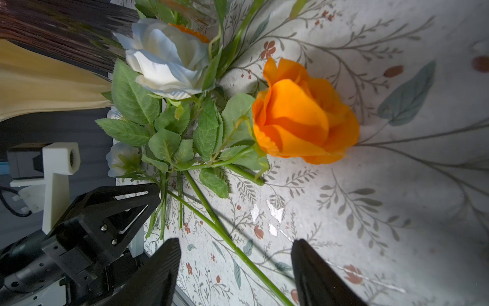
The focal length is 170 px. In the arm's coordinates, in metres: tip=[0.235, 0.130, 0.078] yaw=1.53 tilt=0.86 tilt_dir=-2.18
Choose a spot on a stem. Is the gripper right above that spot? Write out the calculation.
Stem: at (258, 181)
Spot straight below the gripper: (297, 210)
Error right in the picture ≈ -0.039 m
Error up in the picture ≈ 0.019 m
Picture right, in the arm's axes = (cos(yaw), sin(yaw)) = (cos(1.53), sin(1.53)) = (0.041, 0.999)
Picture up, in the arm's axes = (-sin(yaw), cos(yaw)) = (-0.999, 0.041)
Move = error right · picture right + error up · picture up = -0.039 · (0.041, 0.999) + 0.019 · (-0.999, 0.041) = (-0.021, -0.038) m
Target = tip + move = (0.235, 0.130) + (-0.021, -0.038) = (0.214, 0.092) m
Length of the move = √((-0.021)² + (-0.038)²) = 0.043 m
Lined up (within 0.02 m)? 0.043 ≥ 0.02, so no
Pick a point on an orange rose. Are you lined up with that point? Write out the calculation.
Orange rose: at (306, 125)
Spot straight below the gripper: (297, 210)
Error right in the picture ≈ 0.026 m
Error up in the picture ≈ 0.063 m
Picture right, in the arm's axes = (cos(yaw), sin(yaw)) = (cos(1.53), sin(1.53)) = (0.041, 0.999)
Picture up, in the arm's axes = (-sin(yaw), cos(yaw)) = (-0.999, 0.041)
Move = error right · picture right + error up · picture up = 0.026 · (0.041, 0.999) + 0.063 · (-0.999, 0.041) = (-0.062, 0.029) m
Target = tip + move = (0.235, 0.130) + (-0.062, 0.029) = (0.173, 0.159) m
Length of the move = √((-0.062)² + 0.029²) = 0.068 m
Lined up (within 0.02 m)? 0.068 ≥ 0.02, so no
